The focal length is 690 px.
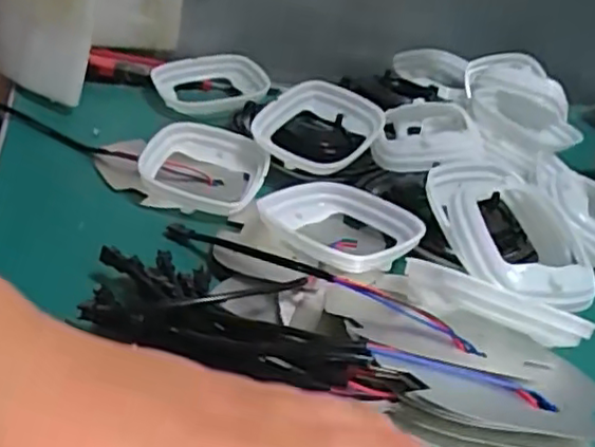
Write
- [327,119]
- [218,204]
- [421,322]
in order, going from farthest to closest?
1. [327,119]
2. [218,204]
3. [421,322]

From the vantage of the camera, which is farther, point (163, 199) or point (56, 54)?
point (56, 54)

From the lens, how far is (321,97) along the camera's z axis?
0.580 m

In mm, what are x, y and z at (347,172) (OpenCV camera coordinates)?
(38, -39, 526)

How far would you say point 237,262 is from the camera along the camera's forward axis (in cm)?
42.4

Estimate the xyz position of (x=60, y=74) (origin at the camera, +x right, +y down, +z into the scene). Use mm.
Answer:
(-228, -143, 662)

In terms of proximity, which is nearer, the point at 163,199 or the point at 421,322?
the point at 421,322

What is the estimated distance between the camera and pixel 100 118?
0.657 meters

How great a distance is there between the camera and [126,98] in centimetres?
67.6

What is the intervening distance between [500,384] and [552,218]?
19.6 cm

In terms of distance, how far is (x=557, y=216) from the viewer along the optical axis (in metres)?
0.477

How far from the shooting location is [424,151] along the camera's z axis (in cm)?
52.8

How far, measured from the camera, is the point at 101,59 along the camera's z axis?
2.259ft

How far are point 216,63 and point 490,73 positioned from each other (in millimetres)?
258

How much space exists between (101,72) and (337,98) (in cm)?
25.5

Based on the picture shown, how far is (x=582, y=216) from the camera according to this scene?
0.499 m

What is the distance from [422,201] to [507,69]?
225mm

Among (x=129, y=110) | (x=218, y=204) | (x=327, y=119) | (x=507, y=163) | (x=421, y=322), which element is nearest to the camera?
(x=421, y=322)

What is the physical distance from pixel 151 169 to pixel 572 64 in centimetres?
68.4

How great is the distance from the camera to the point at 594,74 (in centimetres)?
99.0

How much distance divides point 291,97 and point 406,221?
0.155m

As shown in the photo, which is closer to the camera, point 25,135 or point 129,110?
point 25,135

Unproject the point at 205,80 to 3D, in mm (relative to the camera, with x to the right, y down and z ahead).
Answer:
(-90, -140, 674)
